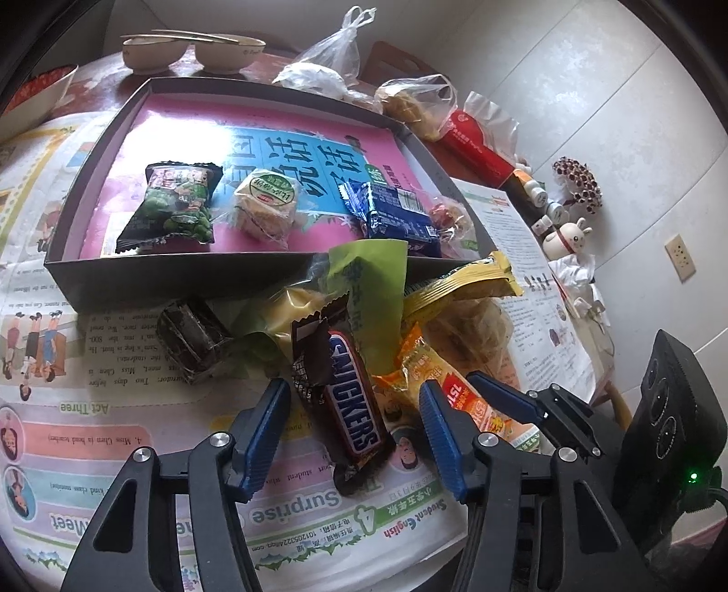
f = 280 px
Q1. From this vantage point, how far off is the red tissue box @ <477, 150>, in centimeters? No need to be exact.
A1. ~45 centimeters

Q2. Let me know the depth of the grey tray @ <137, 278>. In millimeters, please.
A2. ~88 millimeters

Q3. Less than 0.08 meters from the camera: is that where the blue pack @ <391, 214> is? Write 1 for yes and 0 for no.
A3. 0

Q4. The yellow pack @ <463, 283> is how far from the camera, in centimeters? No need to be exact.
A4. ~16 centimeters

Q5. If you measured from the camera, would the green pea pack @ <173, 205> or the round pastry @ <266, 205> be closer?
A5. The green pea pack

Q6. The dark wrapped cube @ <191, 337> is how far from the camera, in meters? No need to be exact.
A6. ~0.09 meters

